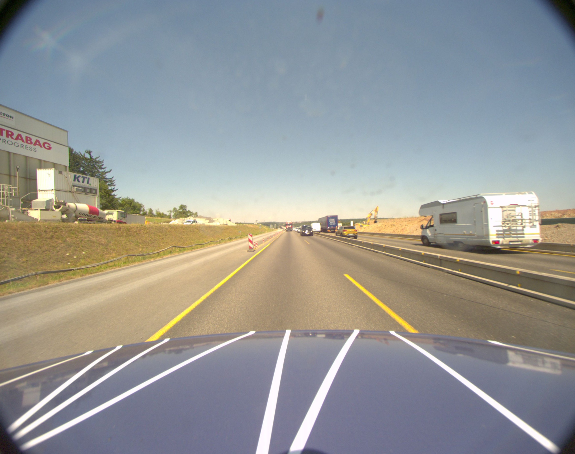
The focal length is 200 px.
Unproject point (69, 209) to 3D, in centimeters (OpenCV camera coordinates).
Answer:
(-2828, -251, 2600)

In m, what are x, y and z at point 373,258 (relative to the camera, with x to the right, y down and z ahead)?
(4.16, 1.43, 9.93)

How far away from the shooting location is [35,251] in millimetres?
9871

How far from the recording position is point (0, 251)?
8854 mm

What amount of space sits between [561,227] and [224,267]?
46.0ft

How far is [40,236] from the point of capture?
10783mm

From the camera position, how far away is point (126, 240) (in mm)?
15476

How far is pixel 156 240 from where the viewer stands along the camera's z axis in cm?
1838

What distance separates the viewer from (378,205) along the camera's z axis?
63.5m

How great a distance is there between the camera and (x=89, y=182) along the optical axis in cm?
3190

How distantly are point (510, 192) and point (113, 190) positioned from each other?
302 ft

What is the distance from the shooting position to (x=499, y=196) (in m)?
8.62

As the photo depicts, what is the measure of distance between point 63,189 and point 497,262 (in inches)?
1791

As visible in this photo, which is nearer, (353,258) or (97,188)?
(353,258)

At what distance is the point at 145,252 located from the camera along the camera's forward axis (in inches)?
609

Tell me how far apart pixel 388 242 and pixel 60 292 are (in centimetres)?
2002

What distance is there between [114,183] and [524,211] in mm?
96898

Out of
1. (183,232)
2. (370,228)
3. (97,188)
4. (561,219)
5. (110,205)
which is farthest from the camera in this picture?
(110,205)

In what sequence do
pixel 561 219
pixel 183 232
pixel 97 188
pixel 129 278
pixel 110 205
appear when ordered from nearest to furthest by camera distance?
pixel 129 278, pixel 561 219, pixel 183 232, pixel 97 188, pixel 110 205

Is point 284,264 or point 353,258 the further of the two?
point 353,258

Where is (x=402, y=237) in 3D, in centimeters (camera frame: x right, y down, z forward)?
(1199, 92, 2122)

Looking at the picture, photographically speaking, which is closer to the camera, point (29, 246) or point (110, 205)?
point (29, 246)

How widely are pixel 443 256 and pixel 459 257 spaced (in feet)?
1.99
